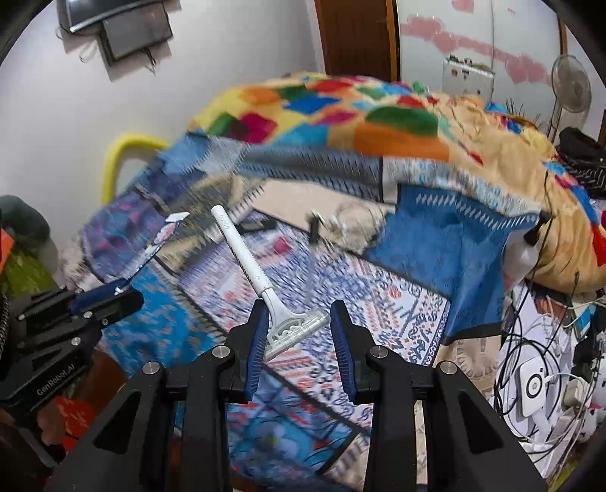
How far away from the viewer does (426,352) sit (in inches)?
7.72

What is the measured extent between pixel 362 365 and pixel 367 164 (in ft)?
1.224

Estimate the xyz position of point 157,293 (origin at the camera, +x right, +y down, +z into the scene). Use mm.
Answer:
(-204, 64, 300)

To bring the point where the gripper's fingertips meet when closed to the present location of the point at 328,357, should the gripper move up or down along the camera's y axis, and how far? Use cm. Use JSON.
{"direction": "down", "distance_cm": 7.1}

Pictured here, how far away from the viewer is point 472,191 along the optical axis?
11.46 inches

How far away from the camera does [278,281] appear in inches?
11.08

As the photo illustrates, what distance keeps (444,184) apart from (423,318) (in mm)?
232

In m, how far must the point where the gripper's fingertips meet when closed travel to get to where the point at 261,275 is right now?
0.030

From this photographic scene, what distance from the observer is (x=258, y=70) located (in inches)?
58.54

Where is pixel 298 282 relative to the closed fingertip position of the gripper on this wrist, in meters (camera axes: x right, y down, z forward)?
(0.002, 0.001, 0.147)

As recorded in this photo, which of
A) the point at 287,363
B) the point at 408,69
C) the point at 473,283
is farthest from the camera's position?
the point at 408,69

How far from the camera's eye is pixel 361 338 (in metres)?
0.083

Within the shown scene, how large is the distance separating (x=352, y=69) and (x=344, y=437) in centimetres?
290.2

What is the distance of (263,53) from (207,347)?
2.124 metres

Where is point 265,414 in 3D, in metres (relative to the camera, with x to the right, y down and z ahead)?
(-0.030, 0.161, 0.187)

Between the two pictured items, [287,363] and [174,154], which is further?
[174,154]

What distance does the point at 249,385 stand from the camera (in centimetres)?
6.6

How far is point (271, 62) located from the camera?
61.09 inches

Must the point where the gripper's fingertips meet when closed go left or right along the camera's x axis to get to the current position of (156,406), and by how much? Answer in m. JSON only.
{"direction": "left", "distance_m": 0.042}

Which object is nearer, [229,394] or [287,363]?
[229,394]

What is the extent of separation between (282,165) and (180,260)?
0.302m

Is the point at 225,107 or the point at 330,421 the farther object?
the point at 225,107

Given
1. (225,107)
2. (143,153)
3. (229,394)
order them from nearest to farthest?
1. (229,394)
2. (225,107)
3. (143,153)

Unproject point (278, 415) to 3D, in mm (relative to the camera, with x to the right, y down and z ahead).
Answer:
(-17, 160, 186)

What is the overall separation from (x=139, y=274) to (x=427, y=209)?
49.0 cm

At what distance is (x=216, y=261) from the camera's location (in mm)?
317

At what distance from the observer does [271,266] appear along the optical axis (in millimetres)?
297
